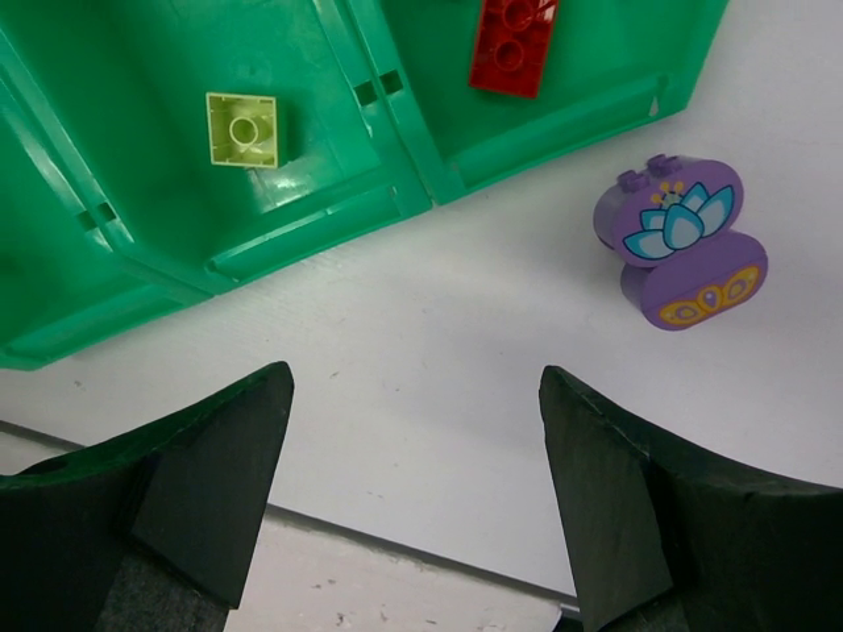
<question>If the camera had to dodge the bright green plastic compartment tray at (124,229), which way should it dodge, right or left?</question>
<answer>right</answer>
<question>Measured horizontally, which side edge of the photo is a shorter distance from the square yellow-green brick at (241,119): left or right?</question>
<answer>left</answer>
